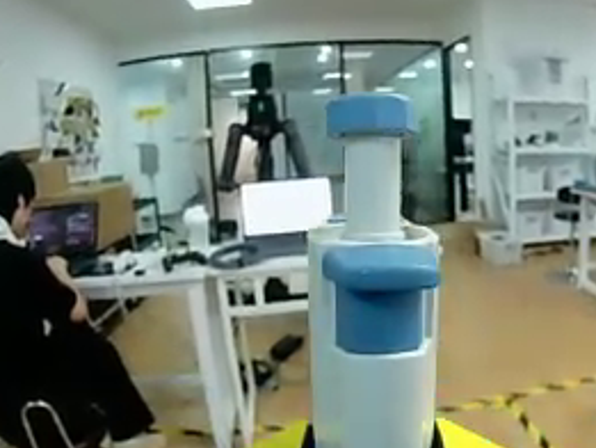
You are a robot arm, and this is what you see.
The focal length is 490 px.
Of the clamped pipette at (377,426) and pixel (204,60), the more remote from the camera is pixel (204,60).
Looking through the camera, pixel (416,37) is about 546 centimeters away.
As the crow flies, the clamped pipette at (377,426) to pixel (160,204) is 585 centimeters.
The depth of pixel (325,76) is 561 centimeters.
